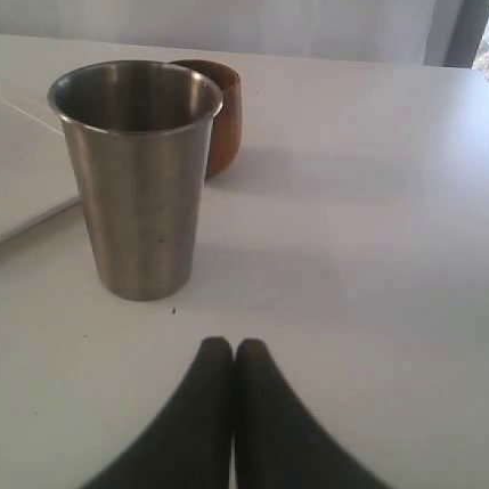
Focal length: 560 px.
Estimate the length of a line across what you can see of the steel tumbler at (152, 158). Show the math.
True size ≈ 13.6 cm
Edge pixels: (124, 60), (188, 279)
Size in the image = √((188 − 124)² + (279 − 60)²) = 228 px
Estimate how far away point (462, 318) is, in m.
0.350
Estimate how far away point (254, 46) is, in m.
0.729
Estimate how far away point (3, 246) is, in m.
0.383
